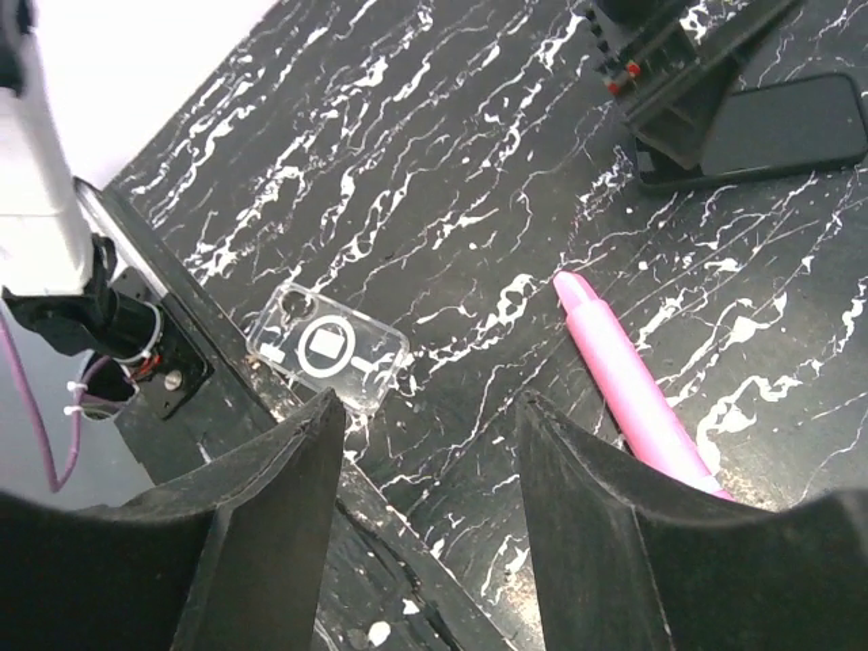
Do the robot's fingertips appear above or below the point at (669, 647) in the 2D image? Above.
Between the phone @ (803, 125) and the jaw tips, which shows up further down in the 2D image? The jaw tips.
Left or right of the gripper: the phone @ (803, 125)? Right.
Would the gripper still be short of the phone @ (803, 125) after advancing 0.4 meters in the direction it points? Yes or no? No.
